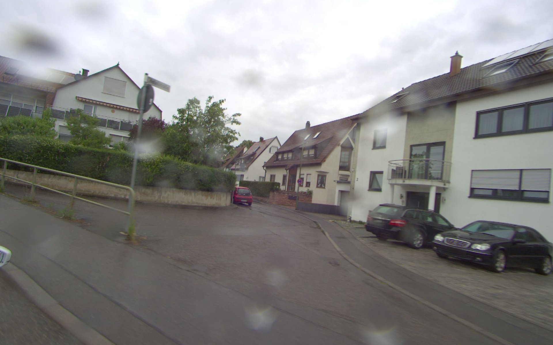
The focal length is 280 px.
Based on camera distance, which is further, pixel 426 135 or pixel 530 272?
pixel 426 135

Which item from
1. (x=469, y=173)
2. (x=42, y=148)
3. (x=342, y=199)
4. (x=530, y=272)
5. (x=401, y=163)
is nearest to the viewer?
(x=530, y=272)

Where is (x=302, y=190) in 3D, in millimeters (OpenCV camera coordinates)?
(2724, 1097, 31742)

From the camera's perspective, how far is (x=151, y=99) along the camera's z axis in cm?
585

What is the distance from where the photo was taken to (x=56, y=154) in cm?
1169

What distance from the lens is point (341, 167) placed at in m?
33.4

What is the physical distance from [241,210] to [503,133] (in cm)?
1476

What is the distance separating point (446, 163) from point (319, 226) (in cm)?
732

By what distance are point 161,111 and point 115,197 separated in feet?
66.9

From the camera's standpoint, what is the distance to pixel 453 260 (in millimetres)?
8960

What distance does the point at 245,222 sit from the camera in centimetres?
1288

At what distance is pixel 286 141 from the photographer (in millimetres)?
42766

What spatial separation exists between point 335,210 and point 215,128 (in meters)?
13.5

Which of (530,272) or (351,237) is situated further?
(351,237)

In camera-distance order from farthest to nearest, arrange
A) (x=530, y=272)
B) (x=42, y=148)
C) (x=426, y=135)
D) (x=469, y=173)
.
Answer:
(x=426, y=135)
(x=469, y=173)
(x=42, y=148)
(x=530, y=272)

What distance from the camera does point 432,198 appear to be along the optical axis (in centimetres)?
1400

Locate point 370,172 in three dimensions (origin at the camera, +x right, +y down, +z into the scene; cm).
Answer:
(630, -49, 1926)

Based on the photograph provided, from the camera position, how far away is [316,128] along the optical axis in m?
37.5

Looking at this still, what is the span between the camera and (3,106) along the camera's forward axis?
1044 inches

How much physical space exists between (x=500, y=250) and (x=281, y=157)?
3100cm

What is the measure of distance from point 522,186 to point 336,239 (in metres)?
8.08

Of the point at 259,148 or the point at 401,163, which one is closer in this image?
the point at 401,163

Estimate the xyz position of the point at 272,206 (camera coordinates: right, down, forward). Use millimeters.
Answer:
(-529, 2348, 26670)
